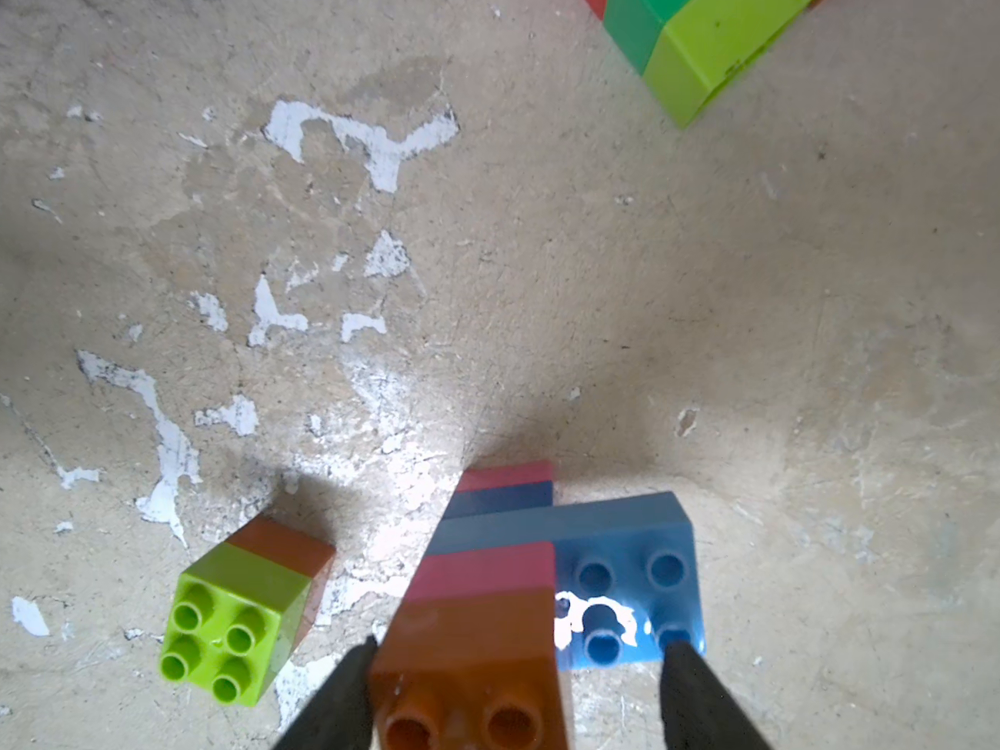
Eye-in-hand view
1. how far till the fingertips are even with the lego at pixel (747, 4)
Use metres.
Around 0.087 metres forward.
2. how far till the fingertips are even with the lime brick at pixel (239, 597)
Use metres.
Around 0.045 metres forward.
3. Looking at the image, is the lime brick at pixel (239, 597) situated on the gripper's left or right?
I'd say left.
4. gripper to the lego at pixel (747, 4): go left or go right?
Pretty sure it's right.
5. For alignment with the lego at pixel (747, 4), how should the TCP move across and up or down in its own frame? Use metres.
Go 0.054 metres right and 0.107 metres up.
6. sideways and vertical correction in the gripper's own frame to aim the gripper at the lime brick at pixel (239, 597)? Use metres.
Go 0.081 metres left and 0.032 metres down.
